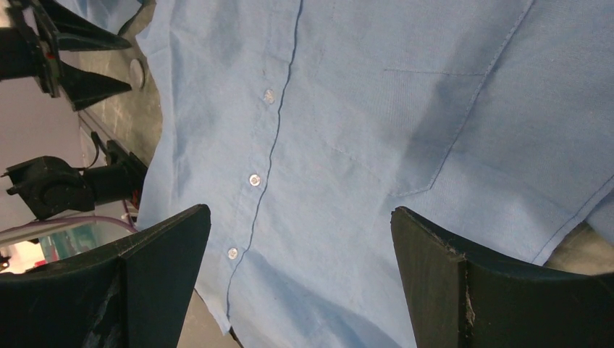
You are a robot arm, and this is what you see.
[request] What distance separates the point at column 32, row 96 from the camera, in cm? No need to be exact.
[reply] 62 cm.
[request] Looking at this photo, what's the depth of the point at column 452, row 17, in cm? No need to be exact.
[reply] 17 cm.
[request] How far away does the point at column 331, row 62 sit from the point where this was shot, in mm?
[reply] 221 mm.
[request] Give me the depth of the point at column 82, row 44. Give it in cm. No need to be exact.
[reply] 36 cm.
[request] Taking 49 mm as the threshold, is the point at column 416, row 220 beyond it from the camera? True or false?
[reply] True.
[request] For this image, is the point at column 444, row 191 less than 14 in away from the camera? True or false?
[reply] True.
